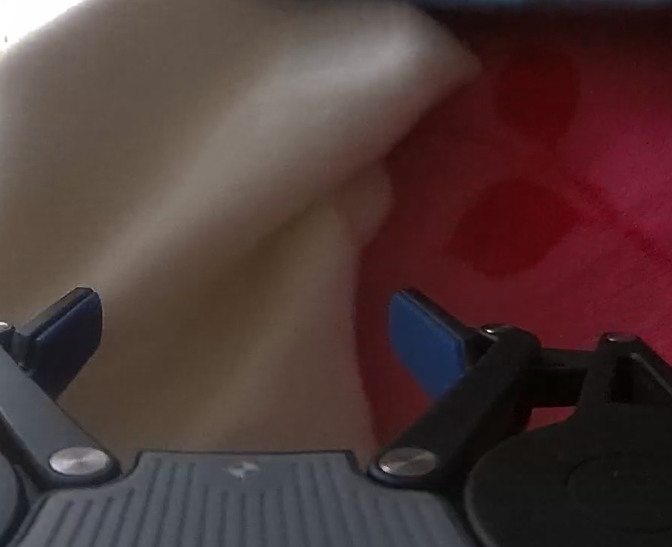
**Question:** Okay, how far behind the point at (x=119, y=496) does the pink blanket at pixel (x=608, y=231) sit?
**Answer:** 131 mm

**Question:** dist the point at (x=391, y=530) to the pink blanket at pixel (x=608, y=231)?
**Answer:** 165 mm

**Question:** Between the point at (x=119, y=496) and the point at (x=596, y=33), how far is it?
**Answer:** 240 mm

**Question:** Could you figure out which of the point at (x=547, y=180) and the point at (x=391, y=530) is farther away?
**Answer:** the point at (x=547, y=180)

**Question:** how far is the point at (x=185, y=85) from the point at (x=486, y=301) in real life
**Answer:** 136 mm

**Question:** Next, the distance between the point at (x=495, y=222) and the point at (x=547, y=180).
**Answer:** 26 mm

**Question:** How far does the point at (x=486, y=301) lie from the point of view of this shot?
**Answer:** 204 mm

